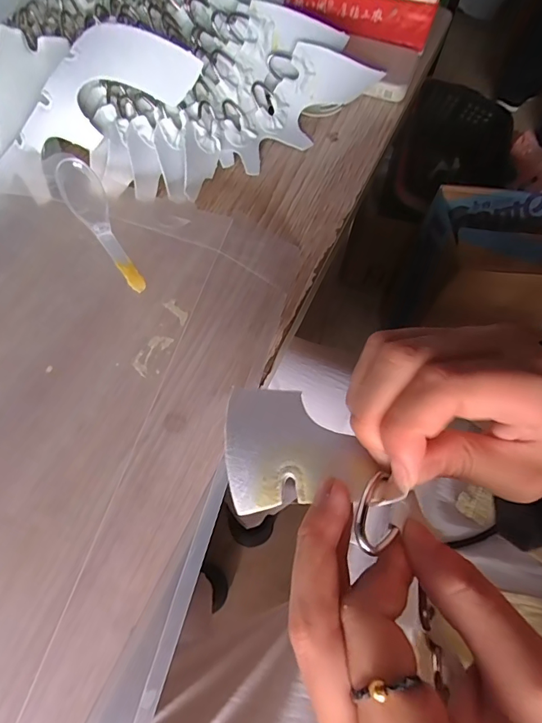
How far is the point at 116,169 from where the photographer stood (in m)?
0.311

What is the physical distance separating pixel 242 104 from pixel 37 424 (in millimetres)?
295

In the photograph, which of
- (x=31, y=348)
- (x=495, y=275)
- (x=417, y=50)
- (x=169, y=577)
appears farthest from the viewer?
(x=495, y=275)

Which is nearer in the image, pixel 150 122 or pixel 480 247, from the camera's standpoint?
pixel 150 122

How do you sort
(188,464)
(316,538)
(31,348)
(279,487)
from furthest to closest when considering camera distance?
(31,348) → (188,464) → (279,487) → (316,538)

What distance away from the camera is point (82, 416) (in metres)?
0.254

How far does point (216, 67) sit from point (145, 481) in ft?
1.048

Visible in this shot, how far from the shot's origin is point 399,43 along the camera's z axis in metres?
0.419

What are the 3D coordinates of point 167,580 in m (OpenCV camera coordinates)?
(-0.052, 0.110, 0.217)

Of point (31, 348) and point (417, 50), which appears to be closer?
point (31, 348)

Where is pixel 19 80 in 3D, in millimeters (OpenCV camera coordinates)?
(-192, -214, 328)

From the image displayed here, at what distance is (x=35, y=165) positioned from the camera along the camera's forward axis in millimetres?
313

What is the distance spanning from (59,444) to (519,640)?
0.230m

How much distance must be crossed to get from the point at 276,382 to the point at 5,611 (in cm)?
31.5

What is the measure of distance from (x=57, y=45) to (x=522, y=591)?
1.706 ft

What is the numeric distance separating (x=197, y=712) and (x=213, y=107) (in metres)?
0.484

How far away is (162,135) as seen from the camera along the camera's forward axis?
0.321 meters

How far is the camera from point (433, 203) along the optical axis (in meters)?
0.767

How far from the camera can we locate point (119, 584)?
0.214 metres

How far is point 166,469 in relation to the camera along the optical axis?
24.3cm

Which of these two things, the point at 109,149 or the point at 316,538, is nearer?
the point at 316,538

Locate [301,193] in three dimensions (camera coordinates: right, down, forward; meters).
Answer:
(0.024, -0.136, 0.349)

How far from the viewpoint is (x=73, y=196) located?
0.882 feet
